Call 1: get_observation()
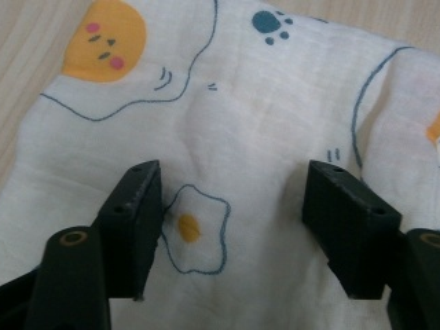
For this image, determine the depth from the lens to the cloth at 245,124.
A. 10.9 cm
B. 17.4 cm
A
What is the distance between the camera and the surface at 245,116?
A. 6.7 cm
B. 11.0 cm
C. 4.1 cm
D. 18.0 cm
B
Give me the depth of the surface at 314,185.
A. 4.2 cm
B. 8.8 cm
B
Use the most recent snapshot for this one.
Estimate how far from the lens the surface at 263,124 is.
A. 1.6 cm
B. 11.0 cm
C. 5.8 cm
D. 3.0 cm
B
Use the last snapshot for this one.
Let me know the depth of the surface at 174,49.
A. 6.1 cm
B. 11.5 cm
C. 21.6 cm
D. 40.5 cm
B
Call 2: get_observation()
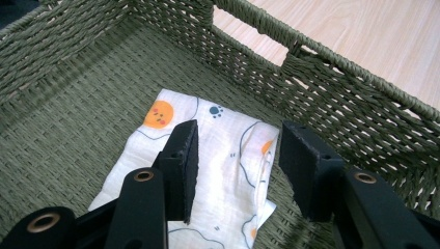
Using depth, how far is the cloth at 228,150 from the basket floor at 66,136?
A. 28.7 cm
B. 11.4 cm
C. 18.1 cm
C
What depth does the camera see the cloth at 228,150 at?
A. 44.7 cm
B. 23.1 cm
B
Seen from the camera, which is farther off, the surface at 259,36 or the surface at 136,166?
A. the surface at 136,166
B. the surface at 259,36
B
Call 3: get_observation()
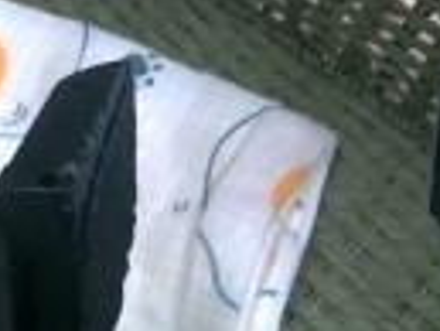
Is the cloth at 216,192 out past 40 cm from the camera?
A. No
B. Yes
A
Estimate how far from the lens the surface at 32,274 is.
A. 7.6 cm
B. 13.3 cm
A
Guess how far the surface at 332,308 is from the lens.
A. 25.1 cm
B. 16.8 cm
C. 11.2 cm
A
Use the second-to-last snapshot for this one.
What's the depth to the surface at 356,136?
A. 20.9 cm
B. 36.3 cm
A
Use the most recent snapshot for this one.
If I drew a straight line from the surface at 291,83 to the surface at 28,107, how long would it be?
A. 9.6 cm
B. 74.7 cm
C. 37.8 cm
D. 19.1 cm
A
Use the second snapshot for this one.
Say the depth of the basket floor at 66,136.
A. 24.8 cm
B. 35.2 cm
A
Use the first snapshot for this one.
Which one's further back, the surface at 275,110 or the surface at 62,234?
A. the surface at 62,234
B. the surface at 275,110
B
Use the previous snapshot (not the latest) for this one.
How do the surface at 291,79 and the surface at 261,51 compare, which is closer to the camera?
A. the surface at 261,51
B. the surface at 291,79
B
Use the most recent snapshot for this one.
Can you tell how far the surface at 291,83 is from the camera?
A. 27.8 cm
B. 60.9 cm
A
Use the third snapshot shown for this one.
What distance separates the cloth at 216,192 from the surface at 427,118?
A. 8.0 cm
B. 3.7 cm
A
